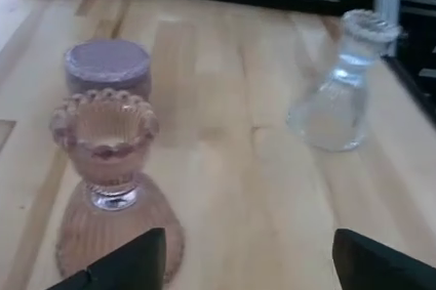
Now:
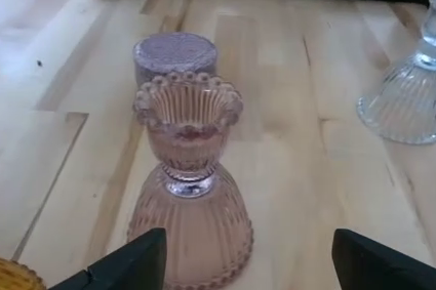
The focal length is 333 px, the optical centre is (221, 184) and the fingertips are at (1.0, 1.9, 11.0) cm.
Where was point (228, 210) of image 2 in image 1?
[154, 220]
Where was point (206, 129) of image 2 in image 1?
[121, 148]
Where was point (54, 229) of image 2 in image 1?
out of view
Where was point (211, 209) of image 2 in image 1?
[137, 220]
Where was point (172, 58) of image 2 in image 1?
[104, 67]
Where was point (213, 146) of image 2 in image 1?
[132, 162]
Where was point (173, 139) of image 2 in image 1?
[90, 158]
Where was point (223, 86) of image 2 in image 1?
[142, 104]
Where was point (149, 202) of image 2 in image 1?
[74, 216]
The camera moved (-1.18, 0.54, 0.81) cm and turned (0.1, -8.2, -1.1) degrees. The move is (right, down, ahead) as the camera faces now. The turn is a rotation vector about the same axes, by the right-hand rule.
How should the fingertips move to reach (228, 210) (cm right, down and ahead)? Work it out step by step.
Match in image 1: (154, 220)
Lens distortion: small
Corrected for the turn = (154, 220) rotated by (-0.1, 8.2, 1.1) degrees = (202, 219)
Shift in x = 202 - 228 = -26 px
Pixels from centre = 202 - 221 = -19 px
Depth = (focal length * move right - pixels from centre * move ahead) / shift = (333 * (-1.18) - (-19) * 0.81) / (-26) = (-392.94 - (-15.39)) / (-26) = -377.55 / (-26) = 14.5 cm
Right of the camera = (x - centre x) * depth / focal length = (228 - 221) * 14.5 / 333 = 0.3 cm
Down from the camera = (y - centre y) * depth / focal length = (210 - 184) * 14.5 / 333 = 1.1 cm
From the fingertips = (right, down, depth) - fingertips = (0.3, 1.1, 14.5) - (1.0, 1.9, 11.0) = (-0.7, -0.8, 3.5) cm
Is that point where the fingertips would close? no
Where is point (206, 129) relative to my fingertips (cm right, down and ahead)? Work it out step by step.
Match in image 1: (121, 148)
Lens distortion: small
Corrected for the turn = (121, 148) rotated by (-0.1, 8.2, 1.1) degrees = (172, 148)
Shift in x = 172 - 206 = -34 px
Pixels from centre = 172 - 221 = -49 px
Depth = (focal length * move right - pixels from centre * move ahead) / shift = (333 * (-1.18) - (-49) * 0.81) / (-34) = (-392.94 - (-39.69)) / (-34) = -353.25 / (-34) = 10.4 cm
Right of the camera = (x - centre x) * depth / focal length = (206 - 221) * 10.4 / 333 = -0.5 cm
Down from the camera = (y - centre y) * depth / focal length = (129 - 184) * 10.4 / 333 = -1.7 cm
From the fingertips = (right, down, depth) - fingertips = (-0.5, -1.7, 10.4) - (1.0, 1.9, 11.0) = (-1.5, -3.6, -0.6) cm
Is that point where the fingertips would close? no
